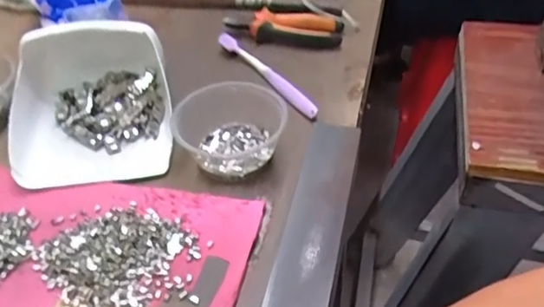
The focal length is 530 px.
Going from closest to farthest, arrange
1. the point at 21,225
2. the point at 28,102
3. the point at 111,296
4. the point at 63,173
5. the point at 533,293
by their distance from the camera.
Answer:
the point at 533,293
the point at 111,296
the point at 21,225
the point at 63,173
the point at 28,102

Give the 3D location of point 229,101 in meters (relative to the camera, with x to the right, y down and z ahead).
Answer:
(-0.043, -0.051, 0.528)

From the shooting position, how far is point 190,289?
0.409 meters

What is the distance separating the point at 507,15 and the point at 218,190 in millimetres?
1030

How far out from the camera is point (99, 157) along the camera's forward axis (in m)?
0.526

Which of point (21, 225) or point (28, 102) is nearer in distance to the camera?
point (21, 225)

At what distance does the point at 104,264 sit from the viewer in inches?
16.52

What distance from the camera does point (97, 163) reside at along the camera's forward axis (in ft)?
1.709

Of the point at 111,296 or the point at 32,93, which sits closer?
the point at 111,296

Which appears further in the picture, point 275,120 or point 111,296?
point 275,120

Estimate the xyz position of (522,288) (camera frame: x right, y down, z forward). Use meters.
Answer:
(0.153, 0.082, 0.324)

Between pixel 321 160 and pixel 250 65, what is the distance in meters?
0.187

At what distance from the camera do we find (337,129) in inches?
21.35

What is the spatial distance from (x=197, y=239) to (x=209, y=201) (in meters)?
0.044

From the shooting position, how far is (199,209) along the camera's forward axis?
468 mm

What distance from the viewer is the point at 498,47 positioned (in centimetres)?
72.5

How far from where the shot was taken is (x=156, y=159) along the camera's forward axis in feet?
1.717

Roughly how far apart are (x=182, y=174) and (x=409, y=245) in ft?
2.901

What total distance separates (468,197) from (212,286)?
0.324 metres

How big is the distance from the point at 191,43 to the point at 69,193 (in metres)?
0.278

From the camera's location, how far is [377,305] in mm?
1213

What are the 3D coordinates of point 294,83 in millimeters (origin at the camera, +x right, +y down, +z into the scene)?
(25, -78, 599)

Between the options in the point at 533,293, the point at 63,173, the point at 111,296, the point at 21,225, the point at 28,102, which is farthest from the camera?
the point at 28,102
